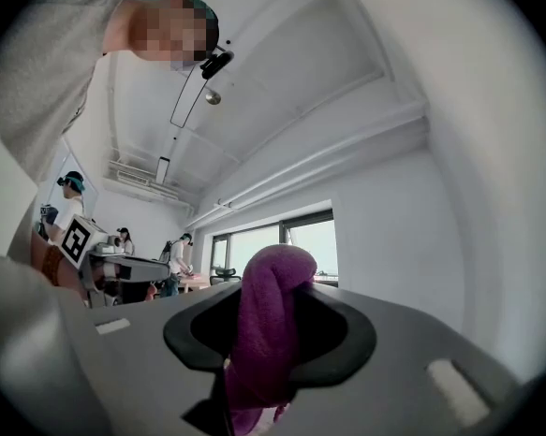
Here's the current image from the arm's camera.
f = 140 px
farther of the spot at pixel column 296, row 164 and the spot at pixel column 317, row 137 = The spot at pixel column 317, row 137
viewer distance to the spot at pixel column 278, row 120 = 1.96 metres
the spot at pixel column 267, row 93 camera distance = 1.56 metres
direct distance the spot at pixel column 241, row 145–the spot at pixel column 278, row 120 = 0.88 metres
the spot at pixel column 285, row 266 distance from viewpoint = 0.09 metres
